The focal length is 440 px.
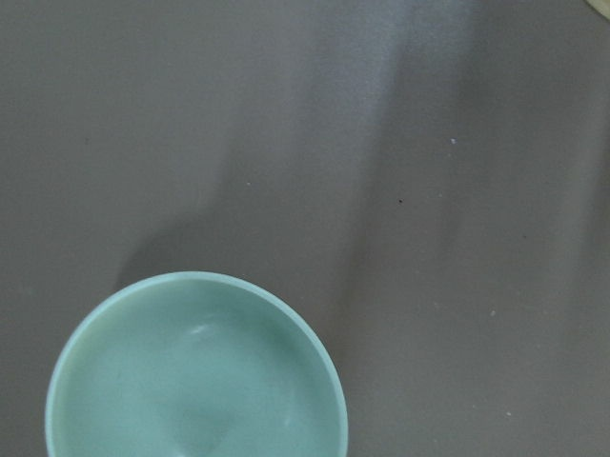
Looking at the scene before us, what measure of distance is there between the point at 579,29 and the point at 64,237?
1.028 ft

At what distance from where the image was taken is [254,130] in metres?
0.251

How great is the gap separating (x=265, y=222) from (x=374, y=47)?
11.6cm

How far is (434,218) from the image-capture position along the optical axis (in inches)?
9.60

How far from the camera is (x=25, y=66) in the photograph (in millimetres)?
259

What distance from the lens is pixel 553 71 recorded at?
9.50 inches

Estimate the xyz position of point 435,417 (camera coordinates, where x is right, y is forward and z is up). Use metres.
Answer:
(0.071, 0.242, -0.105)

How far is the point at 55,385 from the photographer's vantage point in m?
0.195

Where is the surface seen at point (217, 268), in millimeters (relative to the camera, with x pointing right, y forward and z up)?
(-50, 251, -24)

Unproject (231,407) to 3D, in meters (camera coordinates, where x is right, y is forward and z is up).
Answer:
(-0.042, 0.244, -0.100)

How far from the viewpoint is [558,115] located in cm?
24.1

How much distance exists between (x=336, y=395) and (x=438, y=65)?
18.2cm

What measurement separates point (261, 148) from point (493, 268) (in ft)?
0.475

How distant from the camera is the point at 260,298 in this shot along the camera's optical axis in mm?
197

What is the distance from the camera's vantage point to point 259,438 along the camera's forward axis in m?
0.241

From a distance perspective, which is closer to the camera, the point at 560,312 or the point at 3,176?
the point at 560,312

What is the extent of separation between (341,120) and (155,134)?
10.7 centimetres

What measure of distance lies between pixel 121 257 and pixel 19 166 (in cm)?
8.2

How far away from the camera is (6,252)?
258 millimetres
